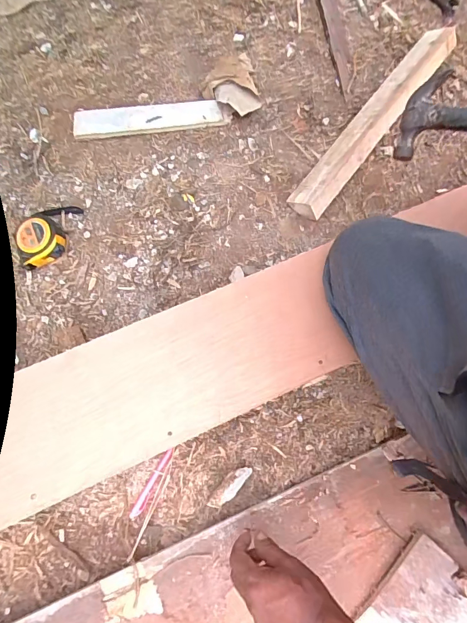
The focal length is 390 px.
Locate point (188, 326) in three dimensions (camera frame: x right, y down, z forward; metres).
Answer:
(-0.066, 0.023, 0.573)

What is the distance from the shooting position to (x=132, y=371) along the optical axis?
54.4 cm

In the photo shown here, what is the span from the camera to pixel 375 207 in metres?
0.712

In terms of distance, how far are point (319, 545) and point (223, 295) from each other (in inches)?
15.08

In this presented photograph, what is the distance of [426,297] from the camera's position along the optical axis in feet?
1.264

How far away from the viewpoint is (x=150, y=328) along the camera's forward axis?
568 mm

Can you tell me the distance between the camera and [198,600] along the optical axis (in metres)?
0.524

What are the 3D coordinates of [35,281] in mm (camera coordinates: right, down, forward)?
(-353, -54, 692)

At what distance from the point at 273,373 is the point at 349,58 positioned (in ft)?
2.397

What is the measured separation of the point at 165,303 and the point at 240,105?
0.418m

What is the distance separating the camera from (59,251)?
2.248 feet

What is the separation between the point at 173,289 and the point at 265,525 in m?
0.394

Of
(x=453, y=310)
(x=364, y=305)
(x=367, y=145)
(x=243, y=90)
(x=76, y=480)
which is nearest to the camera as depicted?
(x=453, y=310)

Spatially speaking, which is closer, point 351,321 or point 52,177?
point 351,321

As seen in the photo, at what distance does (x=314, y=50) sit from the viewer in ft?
2.811

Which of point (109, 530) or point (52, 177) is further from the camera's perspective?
point (52, 177)

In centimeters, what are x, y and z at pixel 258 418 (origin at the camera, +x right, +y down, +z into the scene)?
(4.0, 17.1, 61.6)

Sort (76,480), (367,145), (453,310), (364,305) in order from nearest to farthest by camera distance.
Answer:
(453,310) < (364,305) < (76,480) < (367,145)

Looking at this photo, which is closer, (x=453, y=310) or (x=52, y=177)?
(x=453, y=310)

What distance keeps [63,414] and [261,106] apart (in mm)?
670

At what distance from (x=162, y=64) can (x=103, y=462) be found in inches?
32.71

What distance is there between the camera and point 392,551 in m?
0.548

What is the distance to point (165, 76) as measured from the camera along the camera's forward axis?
0.856m
